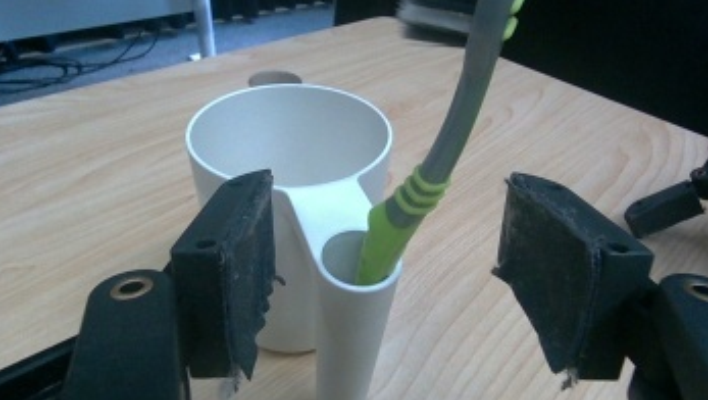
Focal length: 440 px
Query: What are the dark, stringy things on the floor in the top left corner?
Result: Dark cables
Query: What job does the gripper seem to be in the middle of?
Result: It seems to be putting a toothbrush into a holder or taking it out.
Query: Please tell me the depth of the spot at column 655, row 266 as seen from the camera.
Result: 10.4 inches.
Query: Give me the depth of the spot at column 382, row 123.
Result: 7.0 inches.
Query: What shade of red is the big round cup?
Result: It isn't red; it's white.
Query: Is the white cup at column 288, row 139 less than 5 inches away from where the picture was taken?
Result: Nope.
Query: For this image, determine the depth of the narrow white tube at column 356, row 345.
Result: 5.5 inches.
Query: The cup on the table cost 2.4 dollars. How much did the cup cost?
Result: The cup cost 2.4 dollars.
